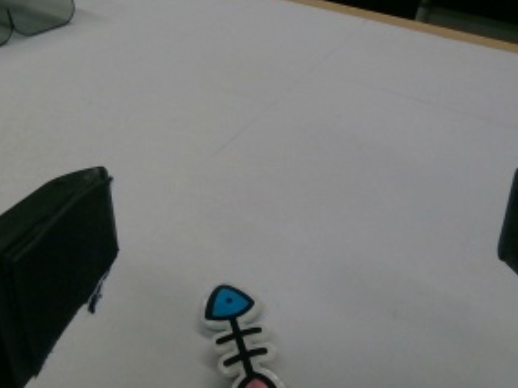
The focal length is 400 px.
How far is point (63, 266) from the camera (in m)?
0.067
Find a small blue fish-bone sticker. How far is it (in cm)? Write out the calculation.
Location: (229, 302)
Edge pixels: (209, 302), (253, 302)
Span in pixels = 253 - 209 = 44 px
Actual span ≈ 1.6 cm
Distance = focal length * actual span / span in pixels = 400 * 1.6 / 44 = 14.5 cm
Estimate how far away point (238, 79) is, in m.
0.290
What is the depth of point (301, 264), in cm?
16.4
